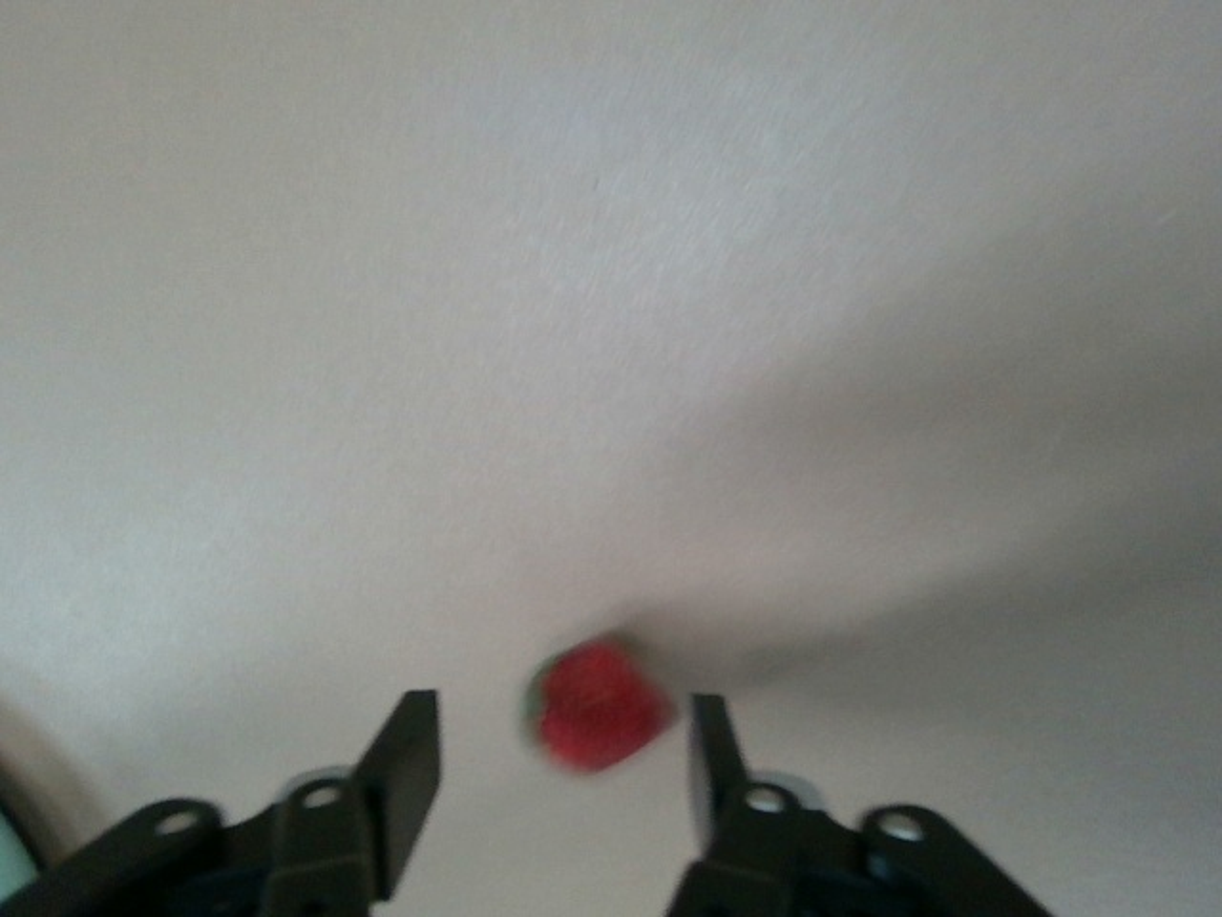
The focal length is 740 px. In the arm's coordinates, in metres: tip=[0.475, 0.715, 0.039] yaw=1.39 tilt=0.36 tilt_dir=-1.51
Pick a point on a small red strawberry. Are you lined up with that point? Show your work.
Small red strawberry: at (596, 707)
Going straight down, the gripper lands at: (625, 653)
Offset right in the picture ≈ -0.006 m
Offset up in the picture ≈ -0.013 m
Picture right, in the arm's axes = (cos(yaw), sin(yaw)) = (cos(1.39), sin(1.39)) = (0.180, 0.984)
Picture up, in the arm's axes = (-sin(yaw), cos(yaw)) = (-0.984, 0.180)
Move = offset right × picture right + offset up × picture up = -0.006 × (0.180, 0.984) + (-0.013) × (-0.984, 0.180) = (0.012, -0.008) m
Target = tip + move = (0.475, 0.715) + (0.012, -0.008) = (0.487, 0.707) m
Length of the move = √(0.012² + (-0.008)²) = 0.014 m
Lined up (within 0.02 m)? 0.014 < 0.02, so yes
